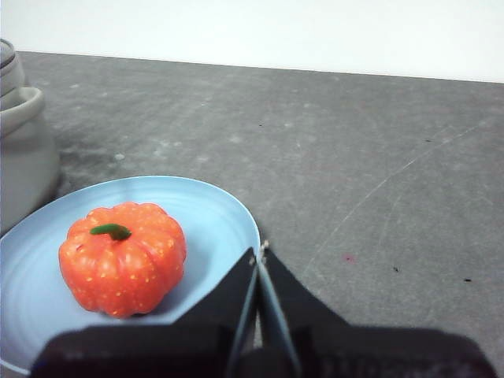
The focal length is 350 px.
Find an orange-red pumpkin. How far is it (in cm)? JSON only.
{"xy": [122, 257], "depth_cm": 22.0}
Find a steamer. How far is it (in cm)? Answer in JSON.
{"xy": [23, 150], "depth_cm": 28.1}
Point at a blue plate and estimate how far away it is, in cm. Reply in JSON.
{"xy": [206, 213], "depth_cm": 33.0}
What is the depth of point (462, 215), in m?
0.339
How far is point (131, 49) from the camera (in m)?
0.807
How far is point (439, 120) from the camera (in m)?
0.522
